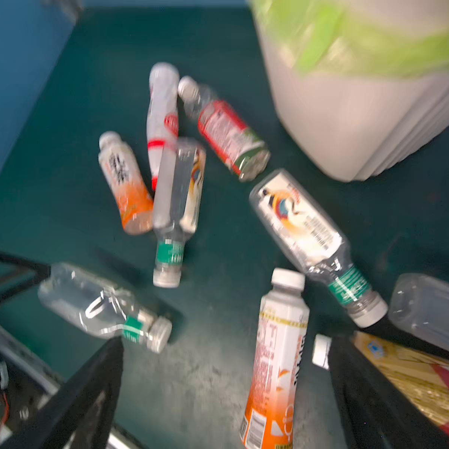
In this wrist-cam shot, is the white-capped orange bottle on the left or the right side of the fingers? right
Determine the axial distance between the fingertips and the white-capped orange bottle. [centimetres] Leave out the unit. 11.9
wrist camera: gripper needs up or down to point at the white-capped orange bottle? down
